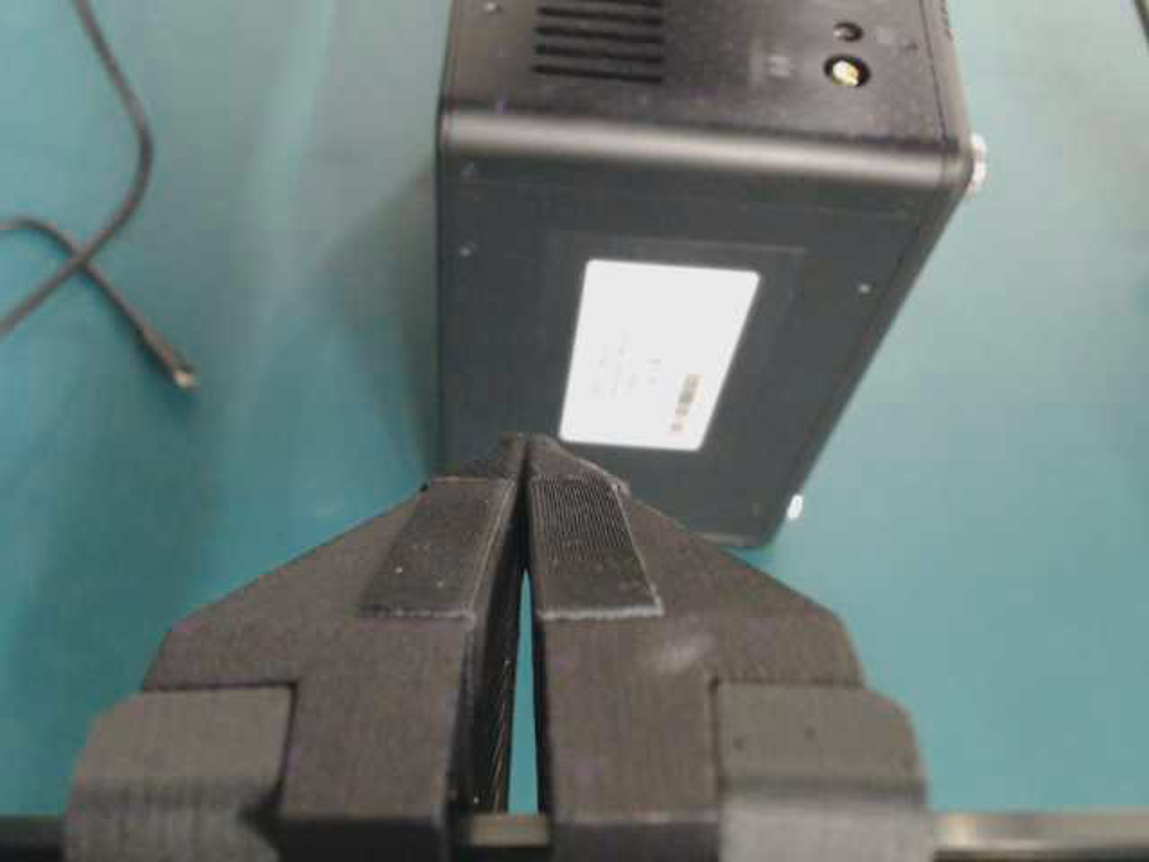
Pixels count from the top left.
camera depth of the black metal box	26.7 centimeters
